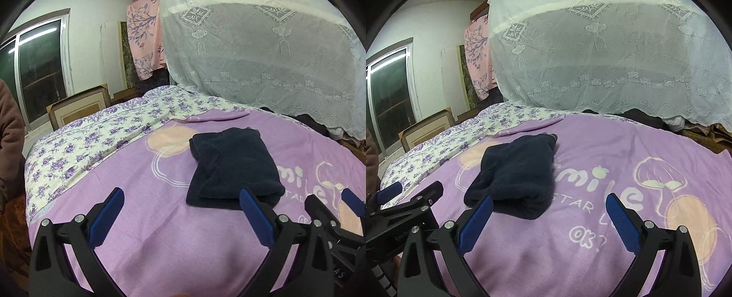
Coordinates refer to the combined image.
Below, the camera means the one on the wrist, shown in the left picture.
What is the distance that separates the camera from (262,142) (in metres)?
0.293

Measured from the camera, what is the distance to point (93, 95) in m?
1.107

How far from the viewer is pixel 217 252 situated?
154 millimetres

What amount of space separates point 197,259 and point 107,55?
1.594 m

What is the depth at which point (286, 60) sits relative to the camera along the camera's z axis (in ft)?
1.337

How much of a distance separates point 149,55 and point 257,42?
2.995 ft

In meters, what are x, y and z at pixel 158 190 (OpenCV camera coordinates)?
(-0.043, 0.077, 0.256)

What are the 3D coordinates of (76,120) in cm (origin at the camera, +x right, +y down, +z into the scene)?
(-52.7, -14.9, 55.2)

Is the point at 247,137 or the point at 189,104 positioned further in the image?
the point at 189,104

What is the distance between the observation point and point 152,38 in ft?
2.952

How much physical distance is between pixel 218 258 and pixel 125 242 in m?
0.137

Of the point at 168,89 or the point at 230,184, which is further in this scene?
the point at 168,89

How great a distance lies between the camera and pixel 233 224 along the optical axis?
0.616ft

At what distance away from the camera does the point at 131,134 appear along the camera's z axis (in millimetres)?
419

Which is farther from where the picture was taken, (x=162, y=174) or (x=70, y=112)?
(x=70, y=112)

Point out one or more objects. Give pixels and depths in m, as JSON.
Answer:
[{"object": "purple blanket", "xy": [160, 240], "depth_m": 0.175}]

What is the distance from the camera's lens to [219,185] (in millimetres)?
212

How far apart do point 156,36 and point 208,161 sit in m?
1.125
